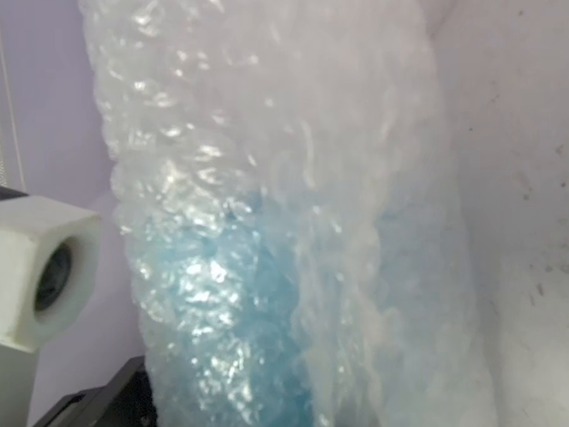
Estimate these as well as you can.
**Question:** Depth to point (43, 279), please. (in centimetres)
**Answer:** roughly 11.9 cm

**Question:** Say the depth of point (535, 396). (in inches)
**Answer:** roughly 5.0 in

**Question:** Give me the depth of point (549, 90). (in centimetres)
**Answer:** roughly 11.1 cm

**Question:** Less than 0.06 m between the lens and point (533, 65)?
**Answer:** no

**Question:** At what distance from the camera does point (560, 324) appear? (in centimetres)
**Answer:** roughly 11.7 cm

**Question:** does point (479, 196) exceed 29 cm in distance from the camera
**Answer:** no

